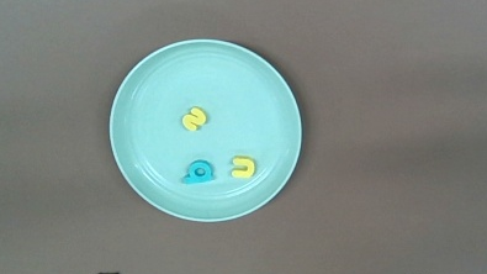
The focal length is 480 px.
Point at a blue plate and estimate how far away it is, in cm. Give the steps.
Location: (206, 120)
Edges: (110, 130), (301, 130)
Apparent size = 301 - 110 = 191 px
Real size ≈ 19.8 cm
Distance = focal length × real size / apparent size = 480 × 19.8 / 191 = 49.8 cm
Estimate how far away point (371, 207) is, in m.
0.556
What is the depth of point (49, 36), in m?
0.489
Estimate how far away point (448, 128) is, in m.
0.536
